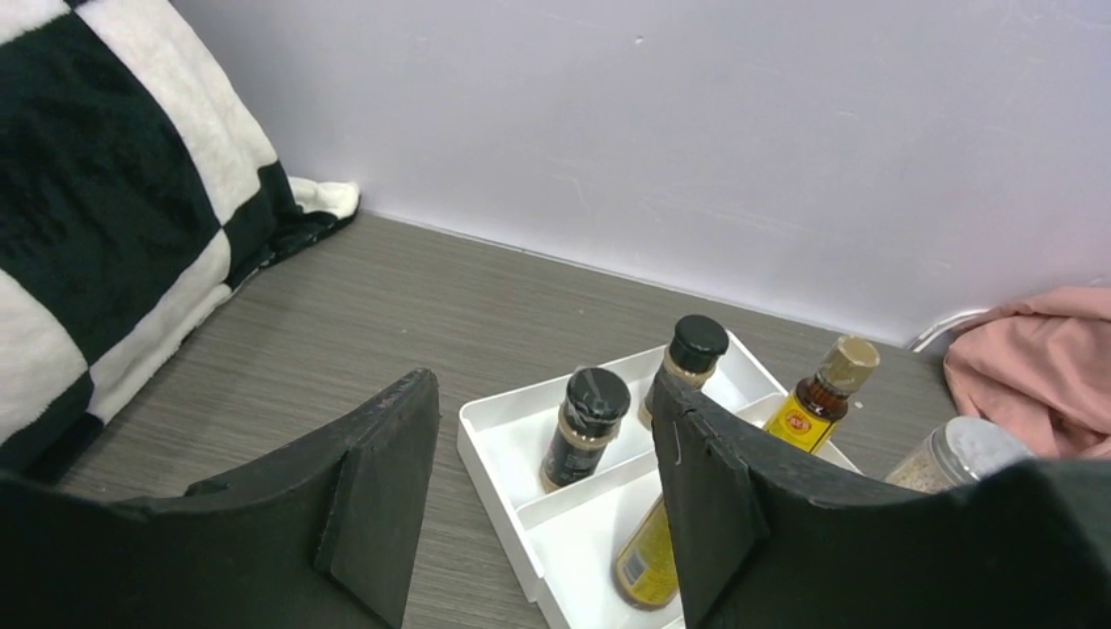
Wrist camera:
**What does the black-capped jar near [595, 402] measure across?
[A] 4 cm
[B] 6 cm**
[A] 4 cm

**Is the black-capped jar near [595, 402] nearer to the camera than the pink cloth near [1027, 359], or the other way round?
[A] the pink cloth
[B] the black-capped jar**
[B] the black-capped jar

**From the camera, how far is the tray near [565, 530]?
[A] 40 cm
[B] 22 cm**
[A] 40 cm

